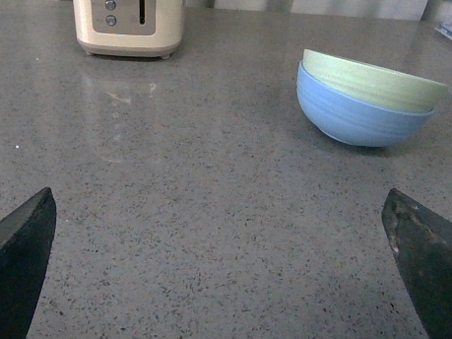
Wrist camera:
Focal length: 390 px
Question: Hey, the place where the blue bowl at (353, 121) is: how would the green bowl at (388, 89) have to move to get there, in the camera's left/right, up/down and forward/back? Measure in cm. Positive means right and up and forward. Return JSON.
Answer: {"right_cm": -2.3, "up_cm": -2.7, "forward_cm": 1.7}

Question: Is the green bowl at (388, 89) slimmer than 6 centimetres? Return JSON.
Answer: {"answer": true}

